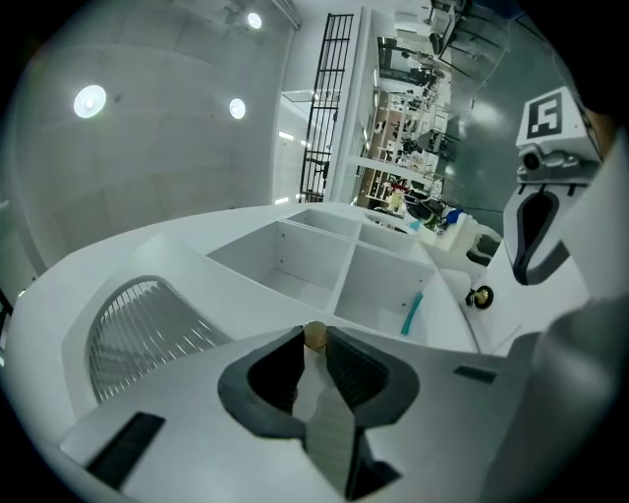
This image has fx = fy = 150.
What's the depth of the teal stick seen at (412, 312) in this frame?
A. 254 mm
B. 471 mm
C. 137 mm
B
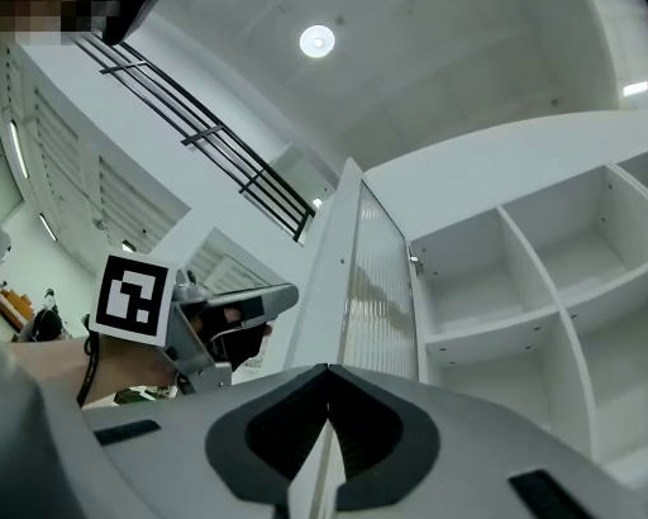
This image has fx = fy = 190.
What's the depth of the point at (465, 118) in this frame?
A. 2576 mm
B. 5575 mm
A
